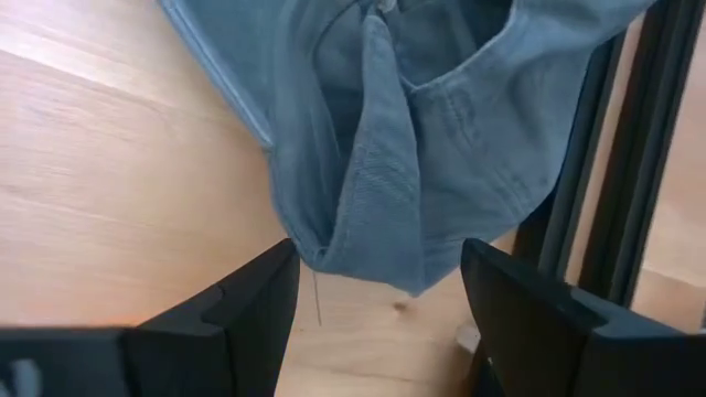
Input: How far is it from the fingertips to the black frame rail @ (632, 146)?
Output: approx. 20.6 cm
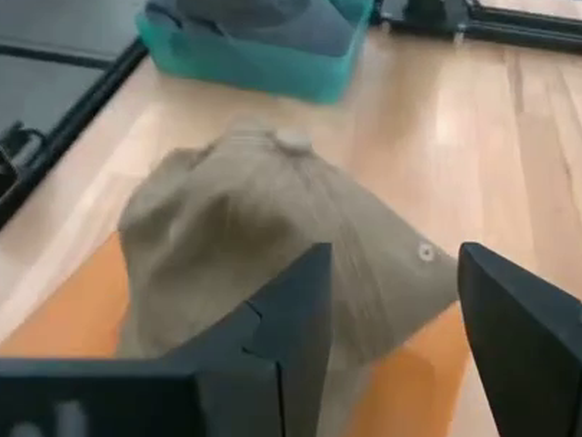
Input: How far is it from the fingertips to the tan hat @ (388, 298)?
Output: approx. 11.3 cm
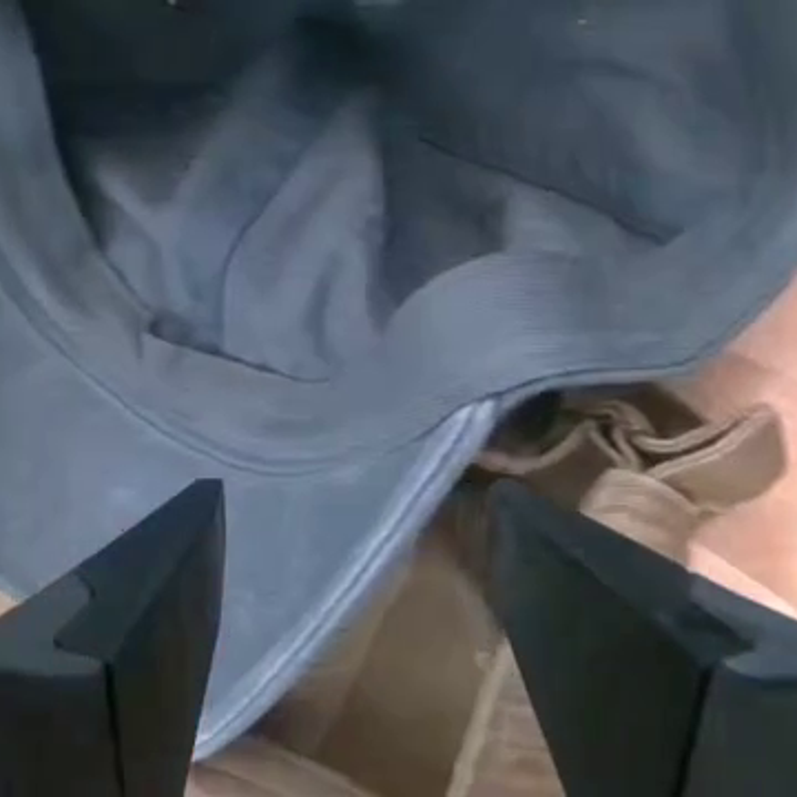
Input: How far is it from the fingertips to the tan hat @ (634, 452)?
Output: approx. 7.3 cm
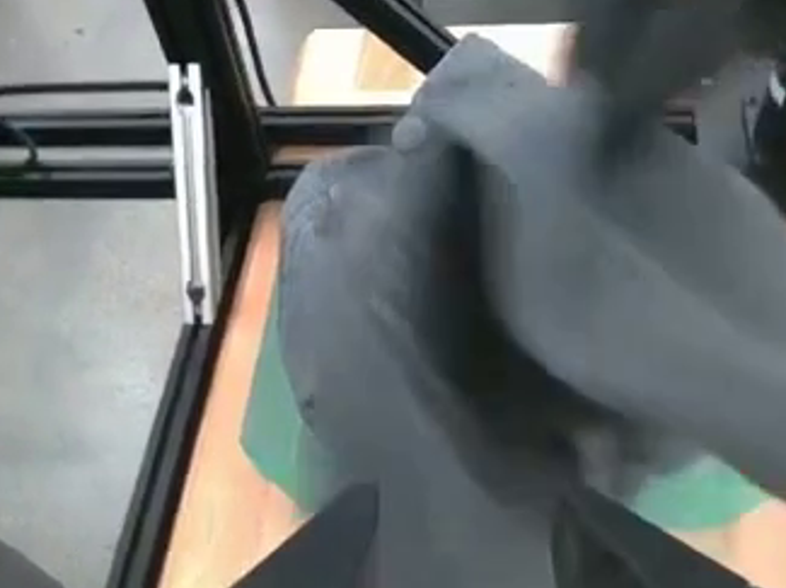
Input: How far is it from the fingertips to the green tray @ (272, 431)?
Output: approx. 27.5 cm
